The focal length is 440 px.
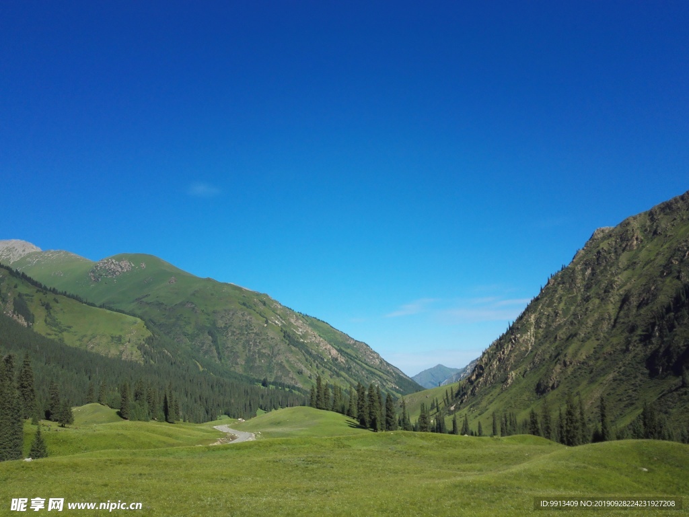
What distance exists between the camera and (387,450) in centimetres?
7988

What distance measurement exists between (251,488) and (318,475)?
42.0 ft

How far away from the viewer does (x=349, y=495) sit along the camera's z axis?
4041 cm

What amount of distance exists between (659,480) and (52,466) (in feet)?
245

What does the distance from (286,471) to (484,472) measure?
26362mm

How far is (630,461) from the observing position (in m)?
62.8

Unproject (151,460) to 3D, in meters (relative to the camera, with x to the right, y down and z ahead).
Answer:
(-24.61, 25.72, 56.06)

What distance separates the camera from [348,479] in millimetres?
50781

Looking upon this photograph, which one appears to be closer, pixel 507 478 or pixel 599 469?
pixel 507 478

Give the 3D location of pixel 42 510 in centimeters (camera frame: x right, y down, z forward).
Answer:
(-2202, 1835, 3209)

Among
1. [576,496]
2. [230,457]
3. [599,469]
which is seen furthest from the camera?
[230,457]

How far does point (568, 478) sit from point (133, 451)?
61.2 metres

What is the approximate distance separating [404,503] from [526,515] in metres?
9.42

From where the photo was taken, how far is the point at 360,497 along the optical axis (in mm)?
38844

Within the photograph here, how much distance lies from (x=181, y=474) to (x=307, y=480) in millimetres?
14052

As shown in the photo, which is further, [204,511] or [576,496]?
[576,496]

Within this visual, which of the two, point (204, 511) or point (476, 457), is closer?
point (204, 511)

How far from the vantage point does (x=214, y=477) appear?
4797 centimetres

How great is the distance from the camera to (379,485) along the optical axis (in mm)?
45875

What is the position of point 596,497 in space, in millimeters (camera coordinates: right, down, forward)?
(23728, 22524, 41500)

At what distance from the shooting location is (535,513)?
3412 cm

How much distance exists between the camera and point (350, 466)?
194ft

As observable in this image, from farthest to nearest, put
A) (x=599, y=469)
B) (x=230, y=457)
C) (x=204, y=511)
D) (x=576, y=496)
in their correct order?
(x=230, y=457) > (x=599, y=469) > (x=576, y=496) > (x=204, y=511)
